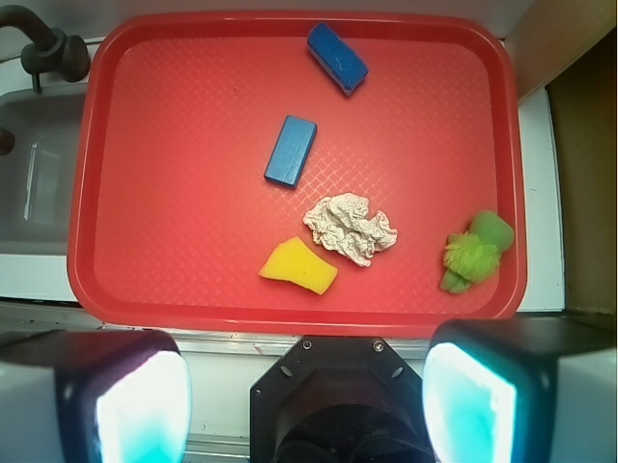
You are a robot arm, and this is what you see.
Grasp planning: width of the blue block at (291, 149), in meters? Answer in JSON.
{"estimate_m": 0.029}
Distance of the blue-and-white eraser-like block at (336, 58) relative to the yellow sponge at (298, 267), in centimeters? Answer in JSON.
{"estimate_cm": 19.5}
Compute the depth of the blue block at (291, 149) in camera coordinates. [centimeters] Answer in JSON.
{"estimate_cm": 28.2}
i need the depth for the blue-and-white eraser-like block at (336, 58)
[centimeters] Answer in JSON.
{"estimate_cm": 28.8}
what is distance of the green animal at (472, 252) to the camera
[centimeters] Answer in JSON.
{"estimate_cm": 25.4}
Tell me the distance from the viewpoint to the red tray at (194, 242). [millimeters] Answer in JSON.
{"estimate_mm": 290}
